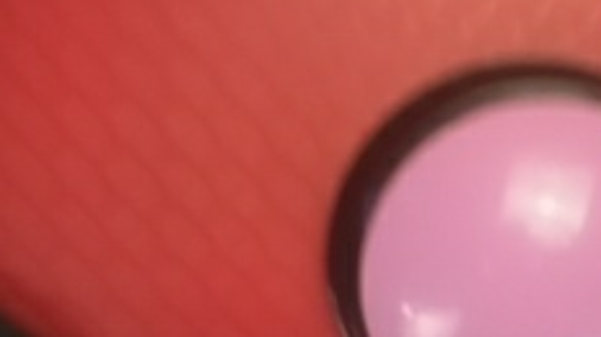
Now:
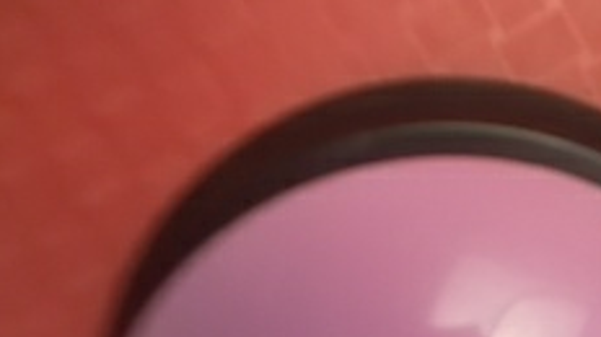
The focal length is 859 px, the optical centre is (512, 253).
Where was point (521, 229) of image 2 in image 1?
[559, 136]
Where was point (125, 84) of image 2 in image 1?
[316, 95]
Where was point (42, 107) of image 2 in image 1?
[271, 116]
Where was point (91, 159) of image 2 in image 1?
[304, 140]
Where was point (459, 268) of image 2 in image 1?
[533, 159]
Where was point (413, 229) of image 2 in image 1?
[508, 144]
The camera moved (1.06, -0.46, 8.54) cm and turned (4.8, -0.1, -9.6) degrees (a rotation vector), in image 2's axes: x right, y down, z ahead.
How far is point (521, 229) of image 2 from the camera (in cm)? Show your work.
Match in image 1: (559, 136)
Lens distortion: small
With the camera's turn undone = (559, 136) rotated by (-4.8, 0.1, 9.6) degrees = (573, 218)
Parallax in x = 573 - 521 = 52 px
Pixels from centre = 573 - 512 = 61 px
Depth = (focal length * move right - pixels from centre * move ahead) / parallax = (859 * 1.06 - 61 * 8.54) / 52 = (910.54 - 520.94) / 52 = 389.6 / 52 = 7.5 cm
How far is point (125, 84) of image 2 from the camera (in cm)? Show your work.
Match in image 1: (316, 95)
Lens distortion: too large to triangulate
Depth ~ 10.6 cm
